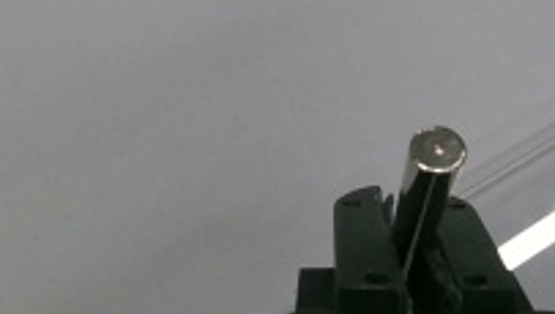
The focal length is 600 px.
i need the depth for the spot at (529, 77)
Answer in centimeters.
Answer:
15.1 cm
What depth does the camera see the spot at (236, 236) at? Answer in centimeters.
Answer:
13.7 cm
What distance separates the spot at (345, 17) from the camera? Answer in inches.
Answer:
6.6 in
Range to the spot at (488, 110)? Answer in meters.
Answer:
0.148 m
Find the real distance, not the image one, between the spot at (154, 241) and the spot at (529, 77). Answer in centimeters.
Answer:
10.3 cm
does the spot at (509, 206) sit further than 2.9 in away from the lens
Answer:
Yep
